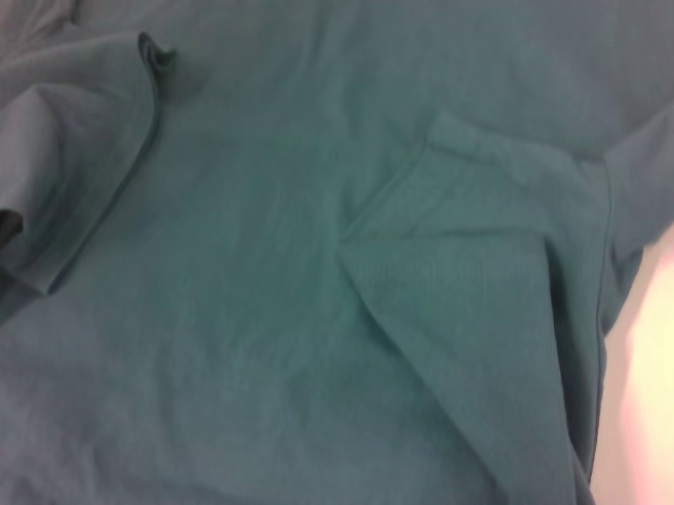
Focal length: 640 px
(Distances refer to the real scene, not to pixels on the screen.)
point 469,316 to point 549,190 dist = 73 millimetres.
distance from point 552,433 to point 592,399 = 24 millimetres.
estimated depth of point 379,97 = 335 millimetres.
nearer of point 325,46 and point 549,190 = Point 549,190.
